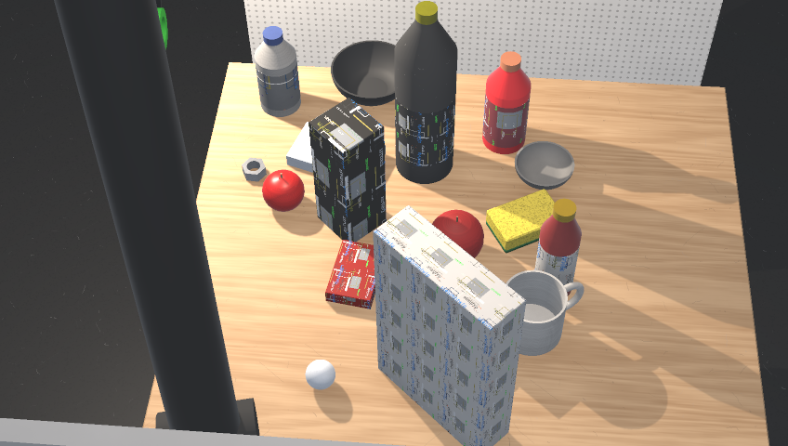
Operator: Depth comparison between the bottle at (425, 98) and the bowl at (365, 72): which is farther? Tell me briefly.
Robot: The bowl, by depth.
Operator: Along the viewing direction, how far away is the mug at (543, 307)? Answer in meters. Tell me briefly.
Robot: Close to 1.68 m.
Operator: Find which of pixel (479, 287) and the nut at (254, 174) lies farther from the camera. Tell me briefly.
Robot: I'd go with the nut at (254, 174).
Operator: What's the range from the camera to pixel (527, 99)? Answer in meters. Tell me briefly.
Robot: The depth is 1.78 m.
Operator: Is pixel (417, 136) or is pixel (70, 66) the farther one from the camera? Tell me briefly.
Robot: Pixel (70, 66) is further.
